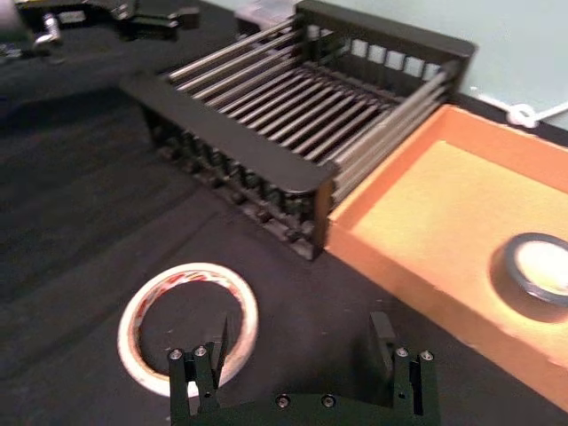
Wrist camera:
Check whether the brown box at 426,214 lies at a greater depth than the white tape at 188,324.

yes

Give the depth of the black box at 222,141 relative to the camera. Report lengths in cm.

Roughly 24 cm from the viewpoint.

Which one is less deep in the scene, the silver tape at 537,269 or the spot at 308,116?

The silver tape at 537,269 is closer.

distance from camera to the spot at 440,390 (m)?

Maybe 0.21 m.

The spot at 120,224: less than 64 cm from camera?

yes

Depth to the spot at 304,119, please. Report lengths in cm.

Looks like 39 cm.

